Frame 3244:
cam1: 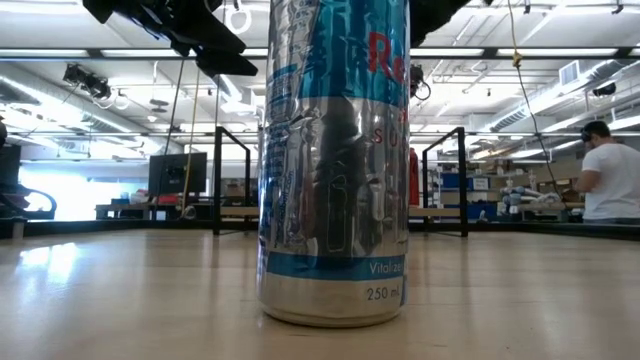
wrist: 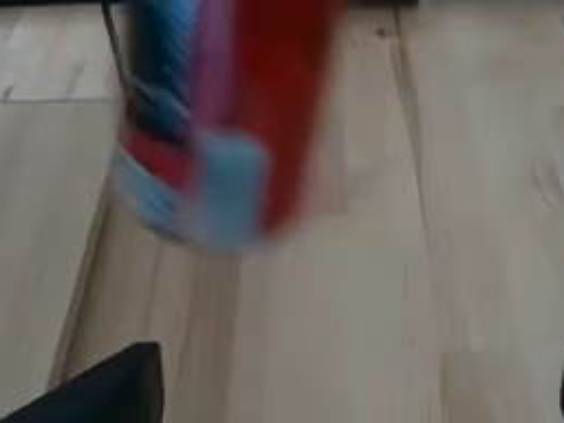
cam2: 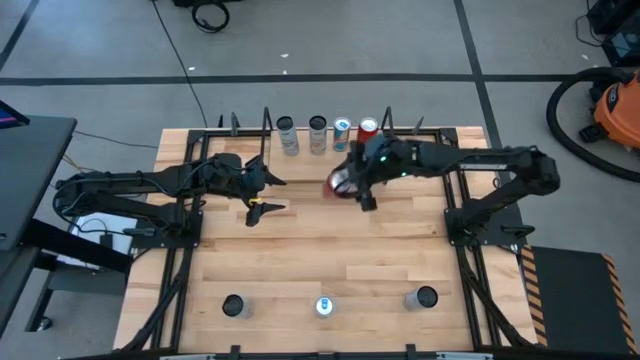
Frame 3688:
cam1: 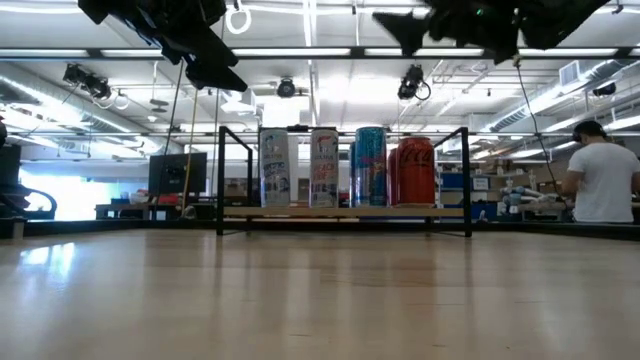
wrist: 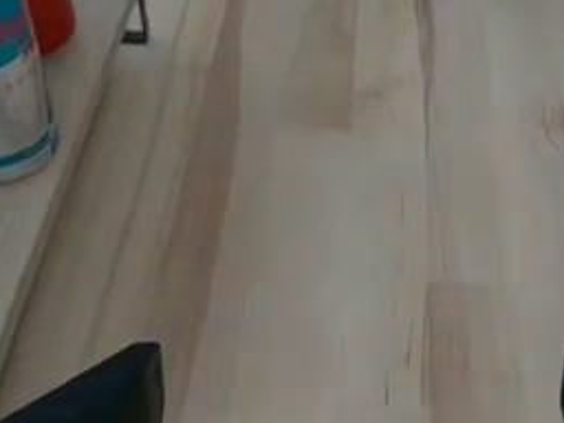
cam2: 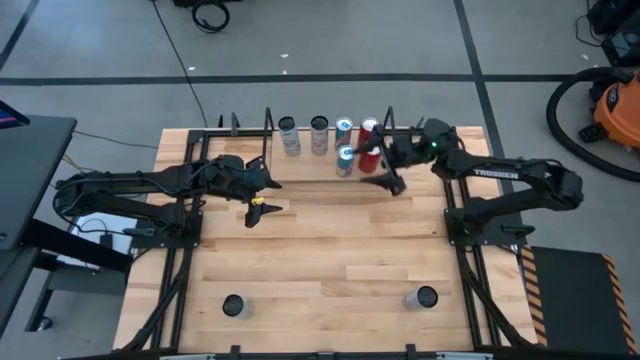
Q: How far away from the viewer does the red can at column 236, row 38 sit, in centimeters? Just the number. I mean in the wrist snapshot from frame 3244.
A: 18.6
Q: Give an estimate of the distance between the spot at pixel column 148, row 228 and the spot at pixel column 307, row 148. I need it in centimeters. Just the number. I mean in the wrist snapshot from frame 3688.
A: 10.7
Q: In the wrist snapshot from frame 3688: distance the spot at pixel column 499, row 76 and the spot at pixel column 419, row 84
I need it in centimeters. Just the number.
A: 5.7
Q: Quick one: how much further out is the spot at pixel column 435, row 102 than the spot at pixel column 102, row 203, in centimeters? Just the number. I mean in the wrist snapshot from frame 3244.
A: 11.1
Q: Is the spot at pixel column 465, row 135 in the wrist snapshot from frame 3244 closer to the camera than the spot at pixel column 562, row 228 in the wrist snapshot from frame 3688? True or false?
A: False
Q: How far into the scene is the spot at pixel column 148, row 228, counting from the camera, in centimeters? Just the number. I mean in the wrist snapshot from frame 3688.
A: 38.5
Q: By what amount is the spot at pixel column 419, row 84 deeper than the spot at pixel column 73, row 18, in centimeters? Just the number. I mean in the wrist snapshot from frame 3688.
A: 6.2
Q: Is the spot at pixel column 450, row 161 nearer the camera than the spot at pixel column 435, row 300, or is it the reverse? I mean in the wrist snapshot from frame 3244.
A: spot at pixel column 435, row 300
